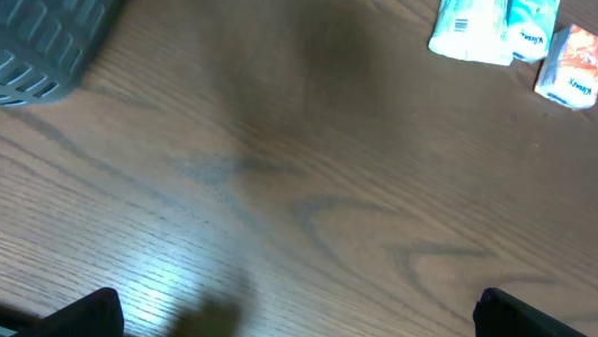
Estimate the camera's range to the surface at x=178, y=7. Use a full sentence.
In this image, the depth of the surface at x=178, y=7 is roughly 0.337 m.
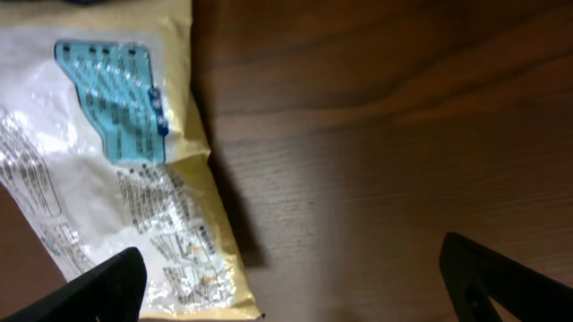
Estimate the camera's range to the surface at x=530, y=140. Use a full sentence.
In this image, the depth of the surface at x=530, y=140 is roughly 0.172 m.
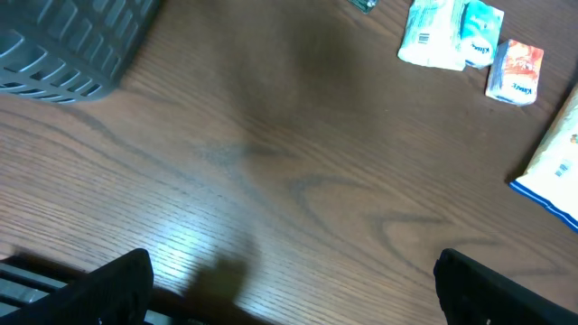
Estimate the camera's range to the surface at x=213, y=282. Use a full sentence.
In this image, the depth of the surface at x=213, y=282 is roughly 0.322 m.
